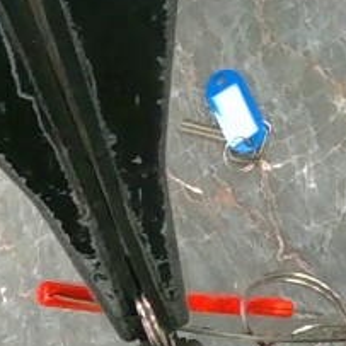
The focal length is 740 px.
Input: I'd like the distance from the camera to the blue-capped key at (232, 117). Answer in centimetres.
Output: 39.6 centimetres
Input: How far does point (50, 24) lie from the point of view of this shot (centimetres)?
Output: 8.5 centimetres
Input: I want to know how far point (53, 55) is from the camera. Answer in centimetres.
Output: 8.8 centimetres
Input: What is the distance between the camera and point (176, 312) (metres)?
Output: 0.127 metres
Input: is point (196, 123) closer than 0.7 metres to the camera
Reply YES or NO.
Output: YES
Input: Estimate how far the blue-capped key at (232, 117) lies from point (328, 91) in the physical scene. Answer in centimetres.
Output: 5.1 centimetres
